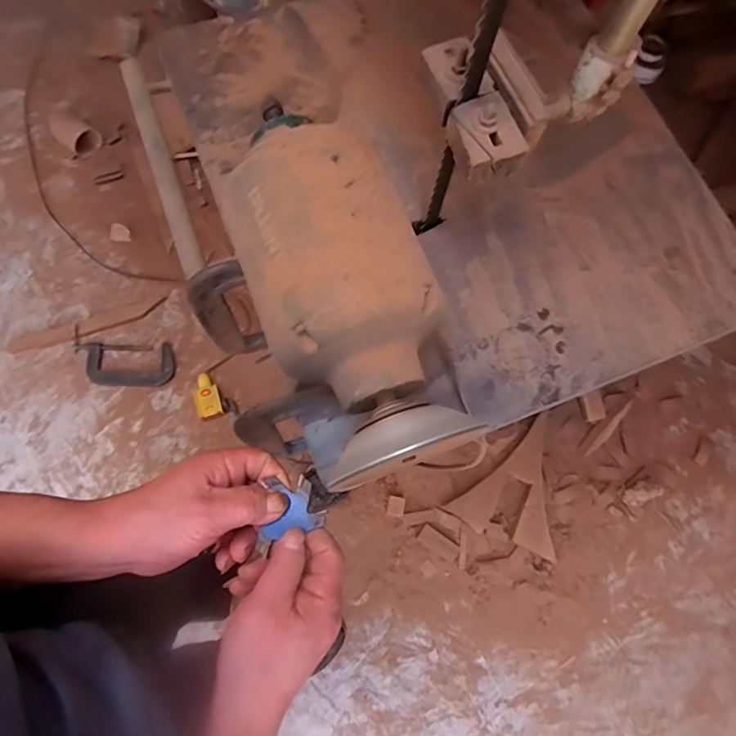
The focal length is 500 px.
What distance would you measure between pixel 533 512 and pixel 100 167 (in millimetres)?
1587

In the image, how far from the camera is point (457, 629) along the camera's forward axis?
122.9 centimetres

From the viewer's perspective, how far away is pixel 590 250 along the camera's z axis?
589 millimetres

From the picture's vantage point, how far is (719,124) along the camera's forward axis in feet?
5.509

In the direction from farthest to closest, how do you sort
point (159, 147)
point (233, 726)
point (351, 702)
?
point (351, 702)
point (159, 147)
point (233, 726)

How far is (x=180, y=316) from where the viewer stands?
141.2cm

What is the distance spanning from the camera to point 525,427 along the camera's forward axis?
134.9 cm

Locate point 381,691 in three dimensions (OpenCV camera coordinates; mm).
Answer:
(32, 757, 1177)

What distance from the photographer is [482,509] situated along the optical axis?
1297mm

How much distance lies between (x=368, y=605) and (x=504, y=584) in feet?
1.127

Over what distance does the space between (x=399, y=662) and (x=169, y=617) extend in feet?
2.010

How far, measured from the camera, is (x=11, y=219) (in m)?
1.434

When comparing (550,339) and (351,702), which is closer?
(550,339)

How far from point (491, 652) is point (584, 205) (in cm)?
107.3

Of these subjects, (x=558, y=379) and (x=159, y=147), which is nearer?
(x=558, y=379)

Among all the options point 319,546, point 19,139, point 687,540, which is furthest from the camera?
point 19,139

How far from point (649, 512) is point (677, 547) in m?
0.119

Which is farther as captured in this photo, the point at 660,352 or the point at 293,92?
the point at 293,92

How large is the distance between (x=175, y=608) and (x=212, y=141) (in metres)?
0.734

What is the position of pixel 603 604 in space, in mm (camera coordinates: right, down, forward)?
(582, 586, 1245)

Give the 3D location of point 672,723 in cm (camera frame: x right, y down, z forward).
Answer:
(71.8, 83.7, 118.6)

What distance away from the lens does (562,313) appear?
1.849 ft

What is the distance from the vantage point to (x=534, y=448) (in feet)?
4.330
